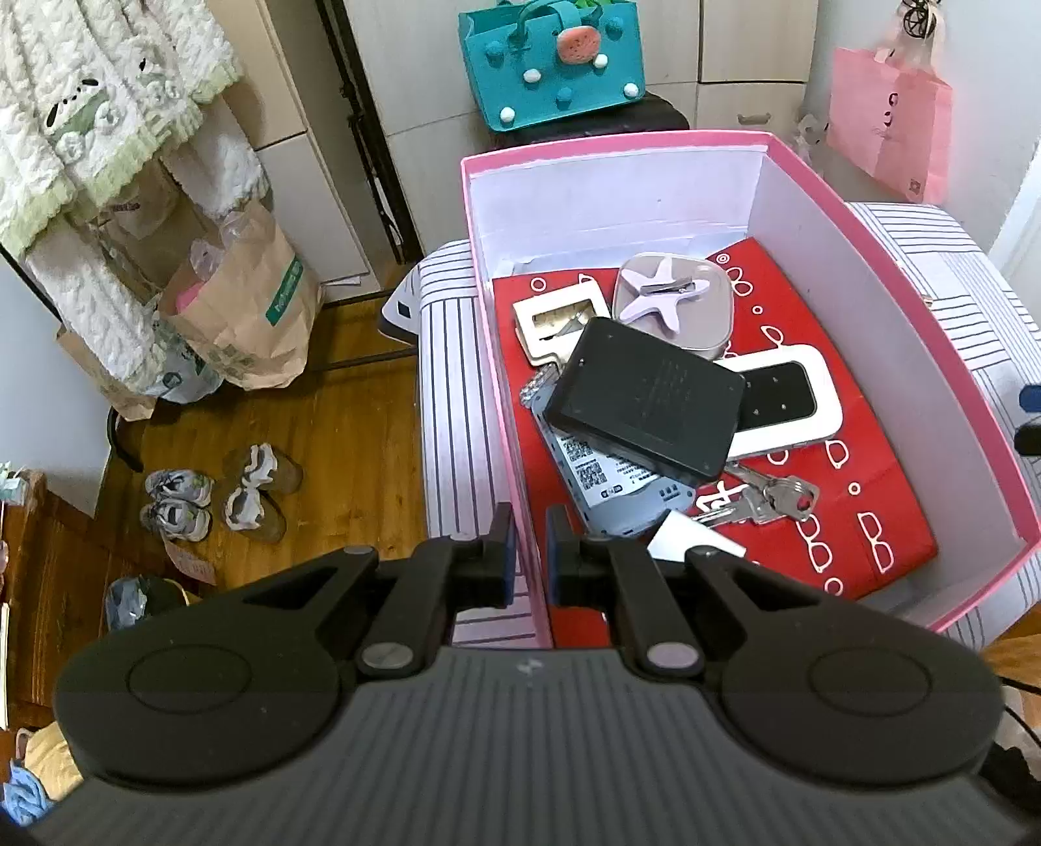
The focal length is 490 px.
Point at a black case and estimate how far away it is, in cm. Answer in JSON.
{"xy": [645, 405], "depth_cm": 23.2}
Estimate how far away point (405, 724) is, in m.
0.046
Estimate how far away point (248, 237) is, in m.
0.854
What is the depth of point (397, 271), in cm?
139.5
